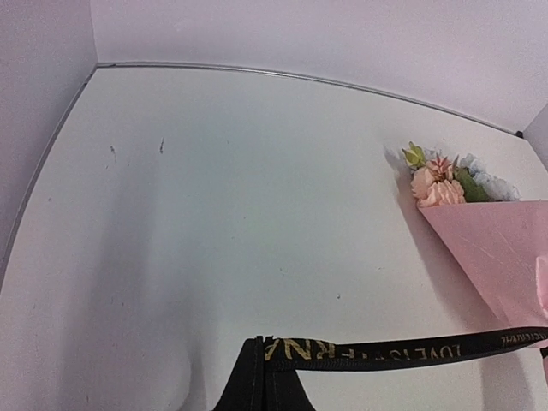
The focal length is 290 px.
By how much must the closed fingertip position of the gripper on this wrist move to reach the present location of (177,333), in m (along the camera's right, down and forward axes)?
(-0.076, 0.061, 0.128)

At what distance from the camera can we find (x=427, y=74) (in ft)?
1.668

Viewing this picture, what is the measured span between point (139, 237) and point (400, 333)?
10.91 inches

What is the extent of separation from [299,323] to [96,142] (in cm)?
31.6

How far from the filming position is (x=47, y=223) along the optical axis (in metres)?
0.250

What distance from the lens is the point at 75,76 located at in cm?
36.7

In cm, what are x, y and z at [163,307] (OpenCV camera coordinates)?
(-9.0, 9.4, 23.2)

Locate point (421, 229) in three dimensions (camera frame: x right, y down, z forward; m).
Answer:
(0.198, 0.037, 0.337)

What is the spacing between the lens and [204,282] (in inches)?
9.97

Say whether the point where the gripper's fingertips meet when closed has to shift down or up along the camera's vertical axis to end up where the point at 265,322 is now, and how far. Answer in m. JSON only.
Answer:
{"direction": "down", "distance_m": 0.056}

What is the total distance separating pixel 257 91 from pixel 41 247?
36.7 centimetres

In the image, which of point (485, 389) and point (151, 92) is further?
point (151, 92)

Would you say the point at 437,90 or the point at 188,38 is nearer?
the point at 188,38

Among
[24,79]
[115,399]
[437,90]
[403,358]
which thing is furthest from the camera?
[437,90]

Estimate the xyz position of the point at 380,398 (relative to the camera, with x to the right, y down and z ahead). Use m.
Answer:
(0.105, 0.183, 0.212)

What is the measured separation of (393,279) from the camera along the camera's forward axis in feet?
0.946

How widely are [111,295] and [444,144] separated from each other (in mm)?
560

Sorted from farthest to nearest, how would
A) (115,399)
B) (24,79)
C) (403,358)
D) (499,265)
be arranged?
1. (24,79)
2. (499,265)
3. (115,399)
4. (403,358)

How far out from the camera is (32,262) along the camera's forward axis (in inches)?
8.75

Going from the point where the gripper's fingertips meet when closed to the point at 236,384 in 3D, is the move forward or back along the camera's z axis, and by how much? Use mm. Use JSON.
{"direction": "back", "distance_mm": 30}

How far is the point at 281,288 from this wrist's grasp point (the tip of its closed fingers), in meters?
0.173

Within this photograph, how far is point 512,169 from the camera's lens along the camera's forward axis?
0.491 m

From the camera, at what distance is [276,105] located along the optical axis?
16.53 inches

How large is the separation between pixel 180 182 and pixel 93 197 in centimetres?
9.9

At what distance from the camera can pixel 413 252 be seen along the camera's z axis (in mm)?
313

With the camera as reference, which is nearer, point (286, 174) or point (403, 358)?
point (403, 358)

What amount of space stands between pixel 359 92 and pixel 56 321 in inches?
21.89
